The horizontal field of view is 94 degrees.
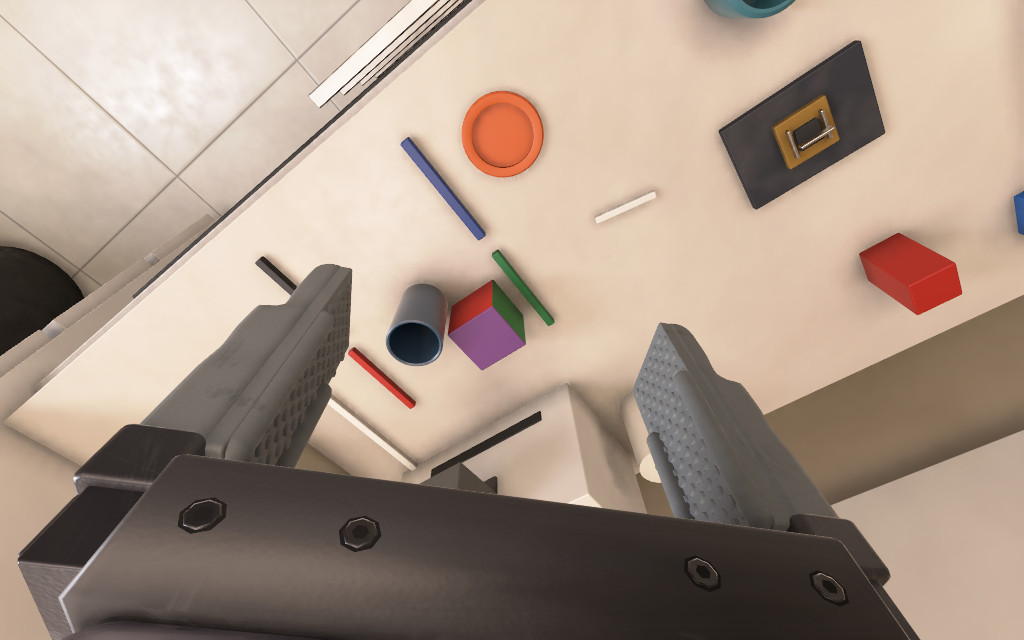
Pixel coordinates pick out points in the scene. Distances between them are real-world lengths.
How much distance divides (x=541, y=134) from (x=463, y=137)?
0.085m

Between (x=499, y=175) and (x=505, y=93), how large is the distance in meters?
0.085

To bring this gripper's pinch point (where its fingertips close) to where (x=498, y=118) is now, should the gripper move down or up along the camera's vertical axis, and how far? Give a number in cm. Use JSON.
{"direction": "up", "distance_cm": 22.2}

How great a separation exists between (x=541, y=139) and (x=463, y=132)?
0.085 metres

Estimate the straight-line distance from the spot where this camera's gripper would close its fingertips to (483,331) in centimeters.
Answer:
43.0

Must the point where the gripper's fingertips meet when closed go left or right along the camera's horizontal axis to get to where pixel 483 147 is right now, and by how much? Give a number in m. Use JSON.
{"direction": "left", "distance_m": 0.029}

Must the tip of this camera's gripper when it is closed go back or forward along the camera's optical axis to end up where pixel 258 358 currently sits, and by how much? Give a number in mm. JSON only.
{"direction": "back", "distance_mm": 58}

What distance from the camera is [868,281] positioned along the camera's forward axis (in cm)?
64.2

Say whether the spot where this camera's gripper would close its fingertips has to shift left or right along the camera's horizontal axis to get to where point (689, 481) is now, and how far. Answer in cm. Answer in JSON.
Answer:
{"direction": "right", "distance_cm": 4.7}

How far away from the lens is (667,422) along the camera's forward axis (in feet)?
0.437

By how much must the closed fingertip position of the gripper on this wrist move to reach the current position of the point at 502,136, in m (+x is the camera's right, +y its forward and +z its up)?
(-0.008, 0.376, 0.207)

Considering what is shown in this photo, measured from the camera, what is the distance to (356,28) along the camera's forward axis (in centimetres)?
119.2

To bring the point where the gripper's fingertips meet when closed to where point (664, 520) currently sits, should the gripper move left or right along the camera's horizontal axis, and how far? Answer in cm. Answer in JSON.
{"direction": "right", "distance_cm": 2.5}

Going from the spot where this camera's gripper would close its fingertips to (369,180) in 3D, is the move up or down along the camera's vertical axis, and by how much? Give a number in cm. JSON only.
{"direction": "up", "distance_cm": 16.4}

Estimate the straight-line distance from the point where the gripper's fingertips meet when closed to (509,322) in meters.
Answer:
0.430

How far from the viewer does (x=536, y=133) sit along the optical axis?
52.3 centimetres

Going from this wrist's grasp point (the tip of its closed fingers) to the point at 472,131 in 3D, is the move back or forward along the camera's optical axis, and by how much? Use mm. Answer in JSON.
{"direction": "forward", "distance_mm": 372}

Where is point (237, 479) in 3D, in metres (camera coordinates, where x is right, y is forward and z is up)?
(-0.034, 0.060, -0.020)

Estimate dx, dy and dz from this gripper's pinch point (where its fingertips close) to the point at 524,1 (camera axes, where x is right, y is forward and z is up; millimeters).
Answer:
(15, 310, 312)

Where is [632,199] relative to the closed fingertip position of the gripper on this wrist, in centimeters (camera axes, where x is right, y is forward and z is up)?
(14.5, 41.4, 14.7)
